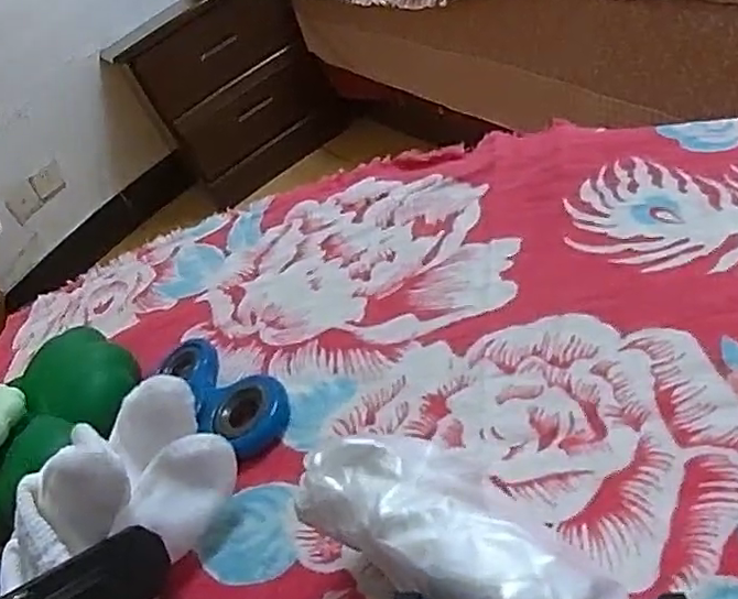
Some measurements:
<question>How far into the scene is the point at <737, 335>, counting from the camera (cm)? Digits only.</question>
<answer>15.2</answer>
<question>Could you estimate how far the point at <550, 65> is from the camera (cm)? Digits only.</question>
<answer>89.4</answer>
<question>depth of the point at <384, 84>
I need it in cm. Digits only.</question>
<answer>139.4</answer>
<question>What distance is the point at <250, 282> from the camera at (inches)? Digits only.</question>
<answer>10.7</answer>
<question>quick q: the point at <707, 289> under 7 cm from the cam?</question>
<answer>No.</answer>
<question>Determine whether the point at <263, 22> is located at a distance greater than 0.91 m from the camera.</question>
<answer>Yes.</answer>
